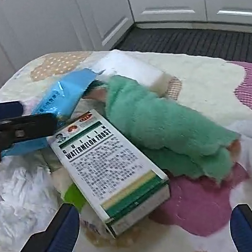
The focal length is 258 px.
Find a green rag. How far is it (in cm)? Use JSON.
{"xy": [169, 125], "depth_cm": 18.8}
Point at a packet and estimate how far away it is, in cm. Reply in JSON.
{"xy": [64, 92], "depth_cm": 20.6}
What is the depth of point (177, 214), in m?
0.189
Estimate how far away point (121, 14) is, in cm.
133.7
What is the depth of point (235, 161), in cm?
20.2
